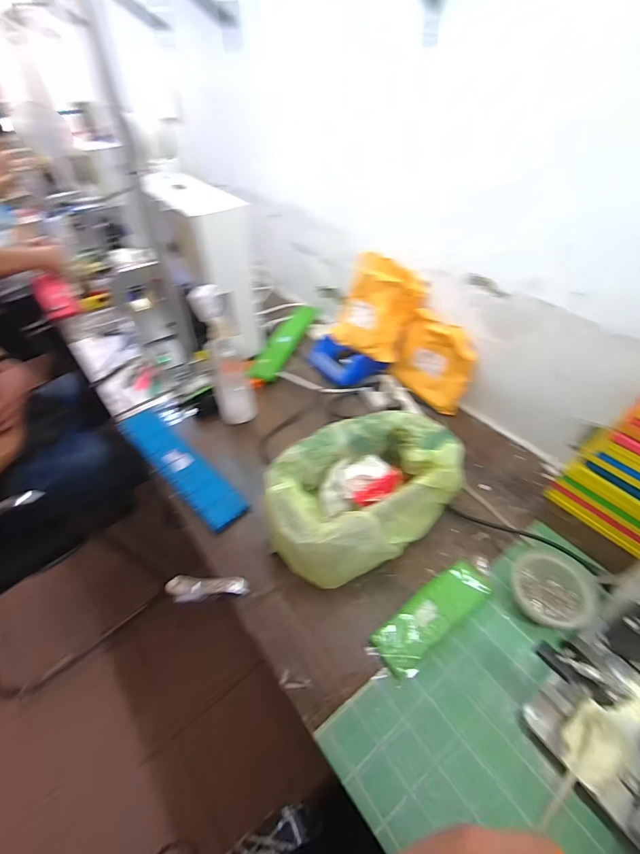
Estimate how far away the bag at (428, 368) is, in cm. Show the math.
Endpoints: (401, 341), (470, 382)
Real size: about 16.8 cm
Apparent size = sqrt((470 - 401)^2 + (382 - 341)^2) = 80 px
Focal length: about 380 px
Distance = focal length * real size / apparent size = 380 * 16.8 / 80 = 79.8 cm
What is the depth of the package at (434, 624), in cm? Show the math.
Endpoints: (385, 667), (483, 569)
Real size: about 18.8 cm
Apparent size = sqrt((483 - 385)^2 + (667 - 569)^2) = 139 px
Distance = focal length * real size / apparent size = 380 * 18.8 / 139 = 51.4 cm
